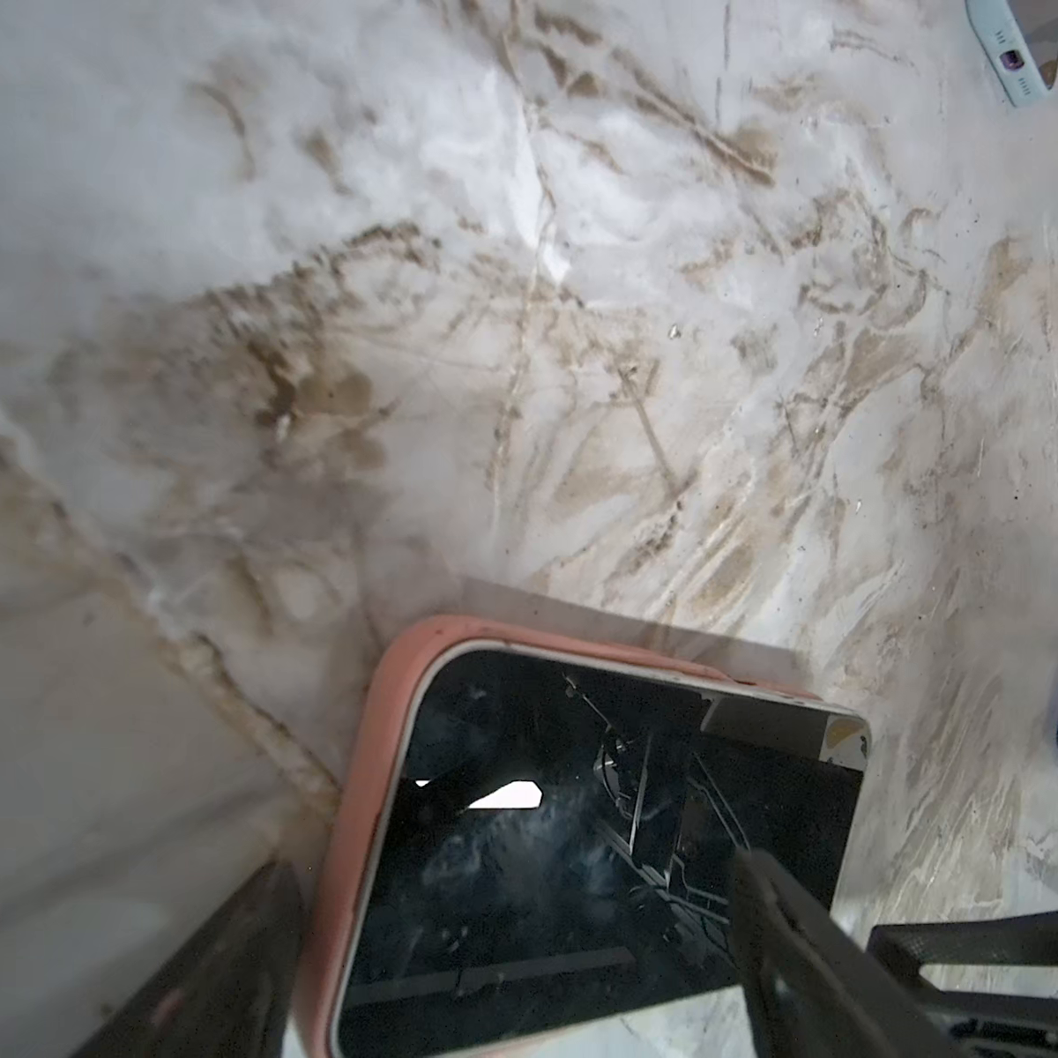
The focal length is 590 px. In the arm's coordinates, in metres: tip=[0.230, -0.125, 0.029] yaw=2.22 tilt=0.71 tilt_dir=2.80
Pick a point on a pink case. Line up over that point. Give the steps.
Pink case: at (353, 826)
Spot straight below the gripper: (471, 867)
Error right in the picture ≈ -0.018 m
Error up in the picture ≈ 0.011 m
Picture right, in the arm's axes = (cos(yaw), sin(yaw)) = (cos(2.22), sin(2.22)) = (-0.605, 0.797)
Picture up, in the arm's axes = (-sin(yaw), cos(yaw)) = (-0.797, -0.605)
Move = error right × picture right + error up × picture up = -0.018 × (-0.605, 0.797) + 0.011 × (-0.797, -0.605) = (0.002, -0.021) m
Target = tip + move = (0.230, -0.125) + (0.002, -0.021) = (0.232, -0.146) m
Length of the move = √(0.002² + (-0.021)²) = 0.021 m
Already lined up (within 0.02 m)? 0.021 ≥ 0.02, so no
